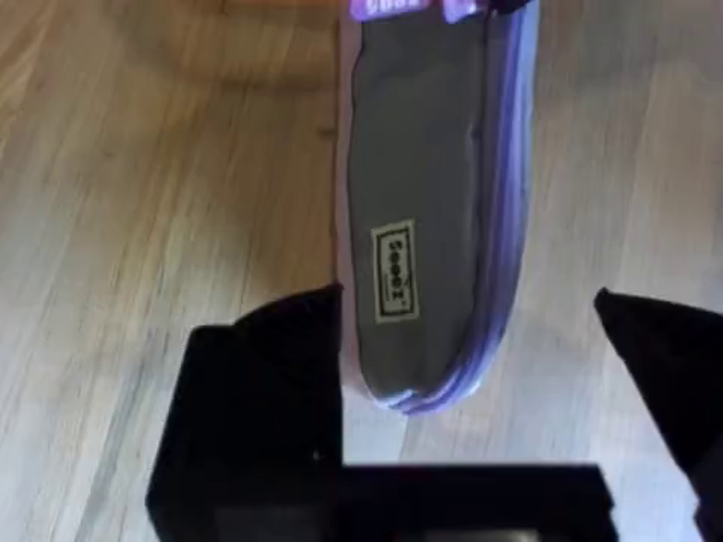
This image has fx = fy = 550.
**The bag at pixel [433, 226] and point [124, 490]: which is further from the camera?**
It would be point [124, 490].

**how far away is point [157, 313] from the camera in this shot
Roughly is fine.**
26 cm.

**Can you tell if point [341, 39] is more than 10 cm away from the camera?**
Yes.

